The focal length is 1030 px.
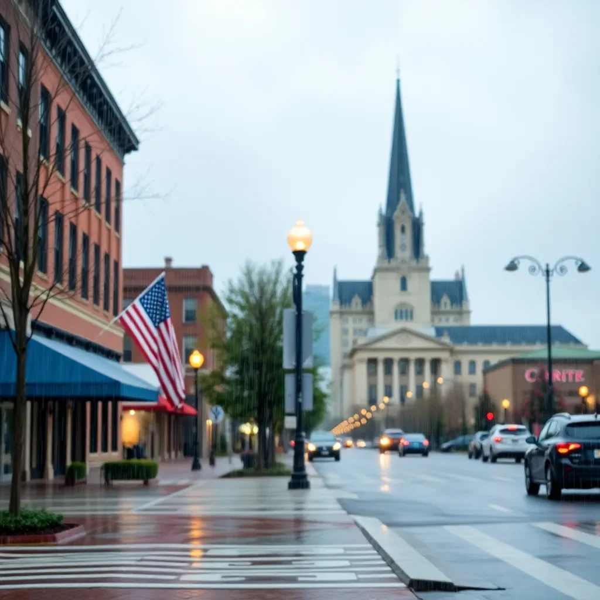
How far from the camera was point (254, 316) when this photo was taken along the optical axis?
1620 inches

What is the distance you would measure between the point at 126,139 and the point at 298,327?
19.0 metres

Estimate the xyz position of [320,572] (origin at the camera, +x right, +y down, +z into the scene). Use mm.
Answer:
(214, 2883, 10859)

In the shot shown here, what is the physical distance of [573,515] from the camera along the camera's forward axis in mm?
17266

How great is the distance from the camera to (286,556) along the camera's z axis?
12211 millimetres

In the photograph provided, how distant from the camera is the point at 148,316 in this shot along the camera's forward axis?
93.2ft

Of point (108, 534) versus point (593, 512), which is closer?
point (108, 534)

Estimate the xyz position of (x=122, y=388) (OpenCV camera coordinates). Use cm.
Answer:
(-443, 222, 2566)

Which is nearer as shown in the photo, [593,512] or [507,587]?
[507,587]

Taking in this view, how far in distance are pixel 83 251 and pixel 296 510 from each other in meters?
17.6

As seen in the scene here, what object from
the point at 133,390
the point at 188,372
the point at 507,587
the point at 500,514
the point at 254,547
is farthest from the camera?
the point at 188,372

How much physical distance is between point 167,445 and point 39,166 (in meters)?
50.0

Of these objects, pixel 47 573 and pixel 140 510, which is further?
pixel 140 510

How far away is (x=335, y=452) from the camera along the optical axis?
53656 millimetres

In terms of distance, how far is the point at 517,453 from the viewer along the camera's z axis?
45781mm

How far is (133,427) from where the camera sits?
53.7 meters

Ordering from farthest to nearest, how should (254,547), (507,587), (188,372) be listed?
(188,372) → (254,547) → (507,587)

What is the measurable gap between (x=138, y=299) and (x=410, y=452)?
36307 mm

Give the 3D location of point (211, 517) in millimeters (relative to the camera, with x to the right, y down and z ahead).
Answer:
(-1563, 3823, 18094)

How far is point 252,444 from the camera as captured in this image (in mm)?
50656

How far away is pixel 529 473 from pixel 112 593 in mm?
14767

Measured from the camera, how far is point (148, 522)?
17.1 m

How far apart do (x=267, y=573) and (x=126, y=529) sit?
17.9 feet
